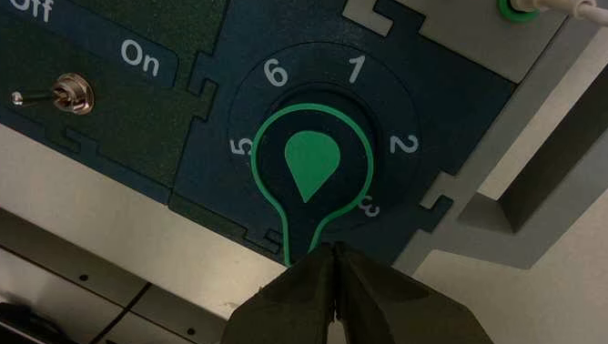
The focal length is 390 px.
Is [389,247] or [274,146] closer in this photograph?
[274,146]

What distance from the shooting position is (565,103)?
20.8cm

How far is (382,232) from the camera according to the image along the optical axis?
6.13 inches

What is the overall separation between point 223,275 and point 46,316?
35.6 centimetres

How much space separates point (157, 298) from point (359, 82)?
1.491 ft

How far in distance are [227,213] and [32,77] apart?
0.098 m

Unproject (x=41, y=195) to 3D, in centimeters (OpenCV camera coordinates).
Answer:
(-21.0, 1.9, 31.1)

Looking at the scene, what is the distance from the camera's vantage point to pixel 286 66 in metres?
0.138

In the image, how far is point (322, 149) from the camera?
4.91 inches

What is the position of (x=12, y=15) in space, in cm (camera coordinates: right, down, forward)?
(-11.3, -6.0, 15.4)

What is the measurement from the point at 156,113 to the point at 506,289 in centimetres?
24.2

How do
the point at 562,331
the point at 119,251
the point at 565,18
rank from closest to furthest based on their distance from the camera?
the point at 565,18 → the point at 562,331 → the point at 119,251

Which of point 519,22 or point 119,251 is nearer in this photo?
point 519,22

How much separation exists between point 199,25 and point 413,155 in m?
0.089

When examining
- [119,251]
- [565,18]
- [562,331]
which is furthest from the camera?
[119,251]

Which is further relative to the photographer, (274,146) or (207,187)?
(207,187)

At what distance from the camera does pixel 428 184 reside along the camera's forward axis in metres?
0.144

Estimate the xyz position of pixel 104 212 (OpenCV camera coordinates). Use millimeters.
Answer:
(-157, 32, 304)

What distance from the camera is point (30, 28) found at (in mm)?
154

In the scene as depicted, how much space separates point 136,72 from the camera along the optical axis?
0.152 metres

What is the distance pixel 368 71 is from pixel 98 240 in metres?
0.280

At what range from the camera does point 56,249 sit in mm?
492

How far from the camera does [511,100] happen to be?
12.7 centimetres
